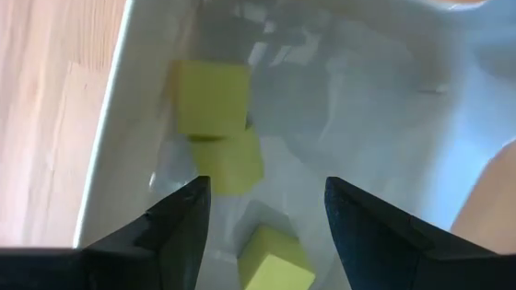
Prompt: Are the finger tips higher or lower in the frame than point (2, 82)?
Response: lower

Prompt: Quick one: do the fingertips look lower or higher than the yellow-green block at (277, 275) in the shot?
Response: higher

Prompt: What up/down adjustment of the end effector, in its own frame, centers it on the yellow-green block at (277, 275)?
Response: down 6.4 cm

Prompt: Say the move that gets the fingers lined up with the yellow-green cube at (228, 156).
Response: left 1.8 cm, then up 0.0 cm

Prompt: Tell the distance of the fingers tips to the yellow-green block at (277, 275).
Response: approximately 6.9 cm

